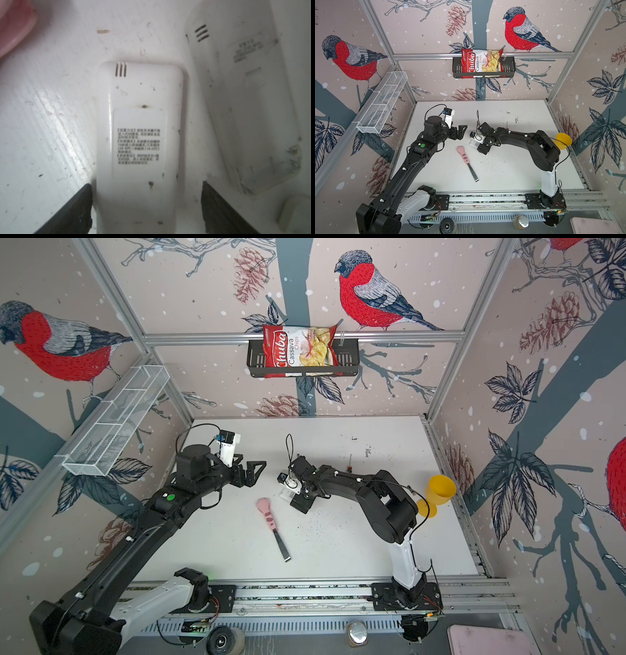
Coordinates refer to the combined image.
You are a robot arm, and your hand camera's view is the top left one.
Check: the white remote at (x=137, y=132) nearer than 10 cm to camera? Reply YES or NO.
YES
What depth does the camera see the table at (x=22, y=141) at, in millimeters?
Approx. 83 mm
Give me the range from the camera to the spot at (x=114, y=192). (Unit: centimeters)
Approx. 8.0 cm
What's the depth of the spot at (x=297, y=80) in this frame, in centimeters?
Approx. 11.2 cm
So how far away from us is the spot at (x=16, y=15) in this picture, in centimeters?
Approx. 6.2 cm
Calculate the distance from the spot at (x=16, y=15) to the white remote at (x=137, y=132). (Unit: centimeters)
Approx. 8.5 cm
